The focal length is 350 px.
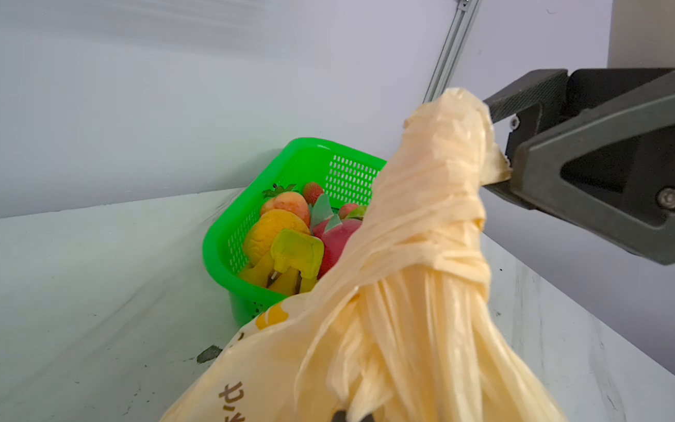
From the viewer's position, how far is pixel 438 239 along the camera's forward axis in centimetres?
8.3

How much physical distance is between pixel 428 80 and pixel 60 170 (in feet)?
2.295

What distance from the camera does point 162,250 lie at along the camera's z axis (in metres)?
0.447

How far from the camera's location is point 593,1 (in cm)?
59.0

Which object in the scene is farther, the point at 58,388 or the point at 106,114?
the point at 106,114

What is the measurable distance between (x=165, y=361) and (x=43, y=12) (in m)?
0.351

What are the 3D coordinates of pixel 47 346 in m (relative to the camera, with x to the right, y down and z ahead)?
(-0.259, 0.114, 0.319)

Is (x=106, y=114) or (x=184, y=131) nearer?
(x=106, y=114)

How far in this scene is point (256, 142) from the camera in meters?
0.611

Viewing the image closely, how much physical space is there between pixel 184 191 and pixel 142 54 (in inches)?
7.70

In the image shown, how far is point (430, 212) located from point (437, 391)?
39mm

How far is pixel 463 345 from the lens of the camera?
0.077 m

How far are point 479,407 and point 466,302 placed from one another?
0.073 ft

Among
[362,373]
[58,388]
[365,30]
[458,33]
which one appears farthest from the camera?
[458,33]

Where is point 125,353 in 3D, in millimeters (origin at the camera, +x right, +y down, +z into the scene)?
(-198, 126, 330)

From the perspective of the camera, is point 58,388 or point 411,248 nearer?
point 411,248

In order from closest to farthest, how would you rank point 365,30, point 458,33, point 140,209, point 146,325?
point 146,325 → point 140,209 → point 365,30 → point 458,33

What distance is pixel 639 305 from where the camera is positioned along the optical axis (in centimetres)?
58.5

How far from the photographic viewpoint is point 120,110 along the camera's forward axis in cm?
46.4

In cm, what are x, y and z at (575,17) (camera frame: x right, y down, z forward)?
(42.1, -31.7, 61.3)

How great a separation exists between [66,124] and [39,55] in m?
0.072

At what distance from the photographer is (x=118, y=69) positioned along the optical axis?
1.455 feet

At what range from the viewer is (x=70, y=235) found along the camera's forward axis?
431 mm
